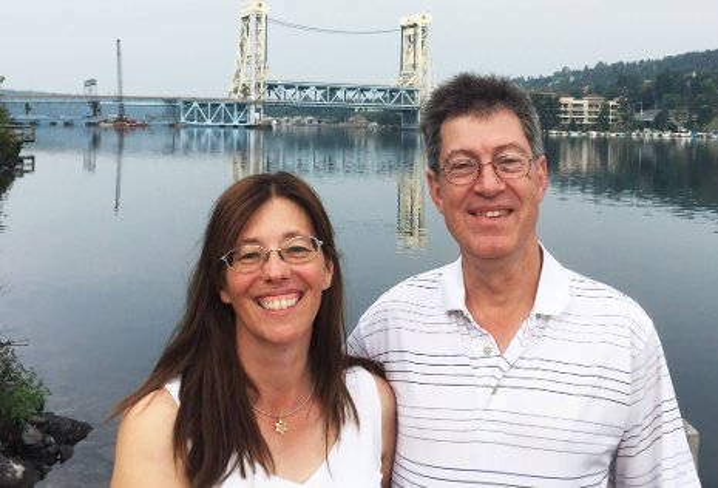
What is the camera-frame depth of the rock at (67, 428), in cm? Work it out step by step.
Edge pixels: (42, 414), (92, 429)
Physical size parallel to the image plane ≈ 34.5 cm
Size in the image = √((92 − 42)² + (429 − 414)²) = 52 px
Focal length ≈ 870 px
Depth = focal length × physical size ÷ size in the image = 870 × 34.5 ÷ 52 = 577.2 cm
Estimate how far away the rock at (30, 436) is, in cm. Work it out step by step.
Edge pixels: (29, 423), (29, 446)
Physical size parallel to the image plane ≈ 14.7 cm
Size in the image = 446 − 423 = 23 px
Depth = focal length × physical size ÷ size in the image = 870 × 14.7 ÷ 23 = 556.0 cm
